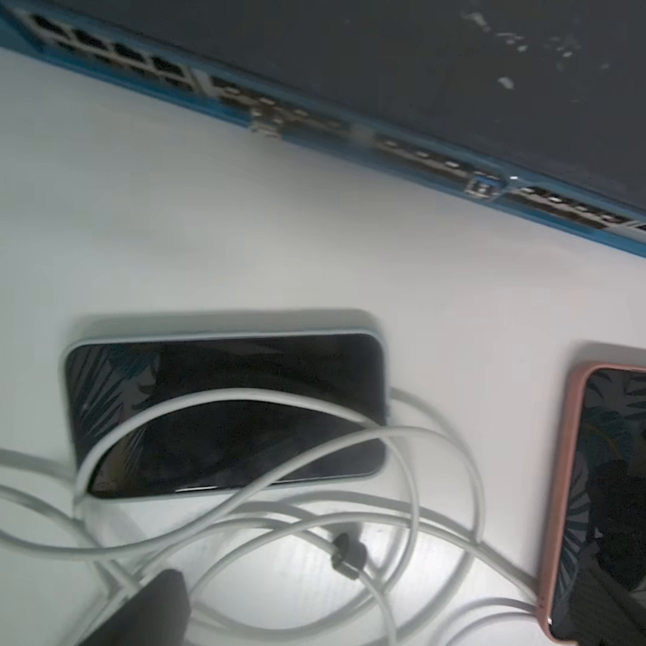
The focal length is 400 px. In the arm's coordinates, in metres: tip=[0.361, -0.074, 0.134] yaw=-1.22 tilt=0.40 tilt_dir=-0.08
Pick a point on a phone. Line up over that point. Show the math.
Phone: at (627, 404)
Where the gripper would land: (341, 444)
Offset right in the picture ≈ 0.159 m
Offset up in the picture ≈ 0.011 m
Picture right, in the arm's axes = (cos(yaw), sin(yaw)) = (cos(-1.22), sin(-1.22)) = (0.344, -0.939)
Picture up, in the arm's axes = (-sin(yaw), cos(yaw)) = (0.939, 0.344)
Move = offset right × picture right + offset up × picture up = 0.159 × (0.344, -0.939) + 0.011 × (0.939, 0.344) = (0.065, -0.146) m
Target = tip + move = (0.361, -0.074) + (0.065, -0.146) = (0.426, -0.220) m
Distance to move = √(0.065² + (-0.146)²) = 0.160 m
Lined up before moving (within 0.02 m)? 0.160 ≥ 0.02, so no
